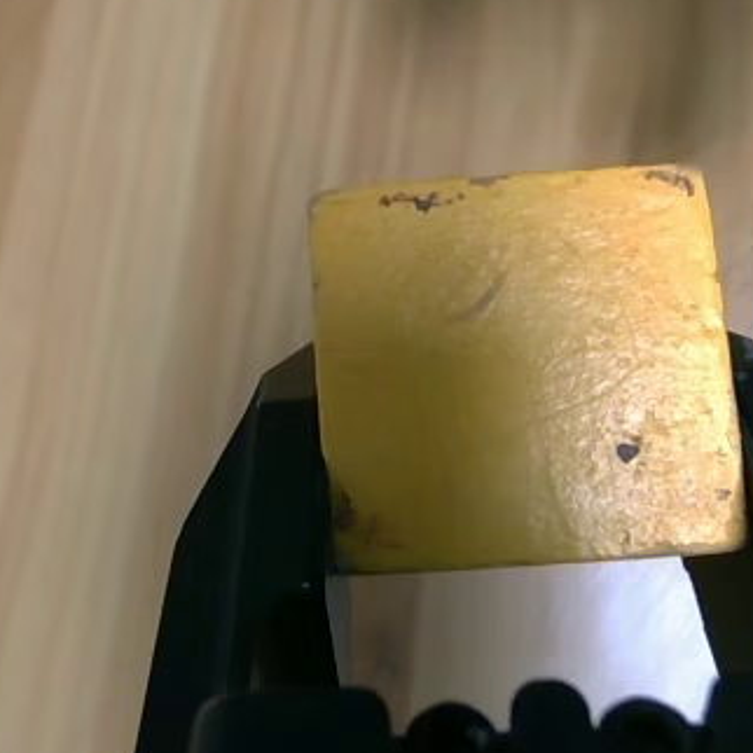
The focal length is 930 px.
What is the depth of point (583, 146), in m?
0.258
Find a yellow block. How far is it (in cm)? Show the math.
Pixel: (524, 354)
Opposite edges: (318, 385), (728, 355)
Size in pixels = √((728 - 318)² + (385 - 355)²) = 411 px
Real size ≈ 4.4 cm
Depth = focal length · real size / size in pixels = 930 · 4.4 / 411 = 10.0 cm
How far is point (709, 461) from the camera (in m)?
0.095
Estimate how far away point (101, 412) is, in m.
0.255
